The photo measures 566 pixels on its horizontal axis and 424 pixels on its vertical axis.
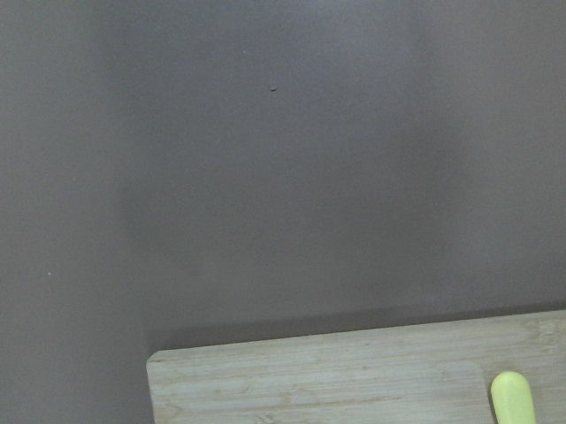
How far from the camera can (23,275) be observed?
0.29 metres

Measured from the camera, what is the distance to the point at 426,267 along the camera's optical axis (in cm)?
26.5

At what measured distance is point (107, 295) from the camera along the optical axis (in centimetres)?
28.8

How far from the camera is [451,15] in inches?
10.07

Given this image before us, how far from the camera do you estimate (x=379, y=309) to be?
269 mm

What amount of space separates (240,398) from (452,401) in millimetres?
132

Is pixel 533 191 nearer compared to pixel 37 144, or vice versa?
pixel 533 191

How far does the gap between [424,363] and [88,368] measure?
23.0 centimetres

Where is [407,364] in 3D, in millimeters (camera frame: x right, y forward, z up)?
(76, 253, -95)

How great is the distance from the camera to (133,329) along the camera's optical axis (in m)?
0.29

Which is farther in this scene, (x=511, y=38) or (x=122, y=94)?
(x=122, y=94)

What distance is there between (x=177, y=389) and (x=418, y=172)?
8.32 inches

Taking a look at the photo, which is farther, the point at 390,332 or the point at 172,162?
the point at 172,162

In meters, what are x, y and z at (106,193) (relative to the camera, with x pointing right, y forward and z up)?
(-0.123, 0.284, 0.012)

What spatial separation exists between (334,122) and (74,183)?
0.606 ft

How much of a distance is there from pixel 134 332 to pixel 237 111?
0.555 ft

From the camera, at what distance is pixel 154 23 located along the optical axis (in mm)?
275

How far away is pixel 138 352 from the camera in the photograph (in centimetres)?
28.7

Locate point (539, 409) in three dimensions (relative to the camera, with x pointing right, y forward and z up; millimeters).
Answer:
(153, 244, -120)

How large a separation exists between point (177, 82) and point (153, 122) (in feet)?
0.10

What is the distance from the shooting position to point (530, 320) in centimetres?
24.4
